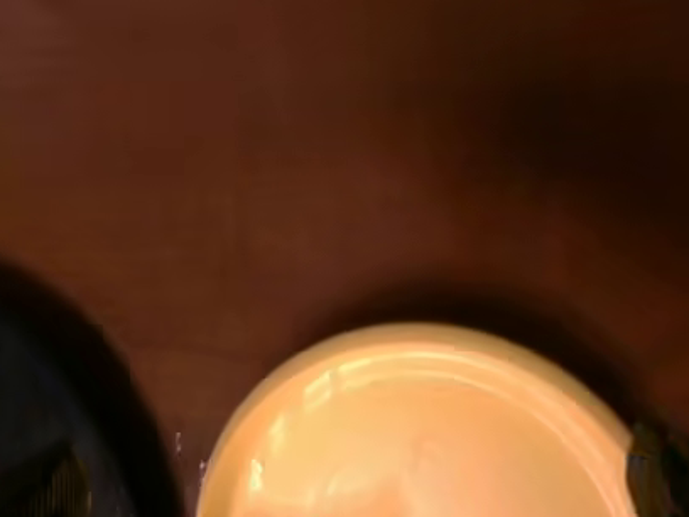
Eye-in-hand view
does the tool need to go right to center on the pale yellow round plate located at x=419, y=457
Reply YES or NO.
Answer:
YES.
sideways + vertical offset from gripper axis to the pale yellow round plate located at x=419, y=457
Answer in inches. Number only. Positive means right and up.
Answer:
1.3, -3.7
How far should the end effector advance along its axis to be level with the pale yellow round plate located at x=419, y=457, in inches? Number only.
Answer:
4.2
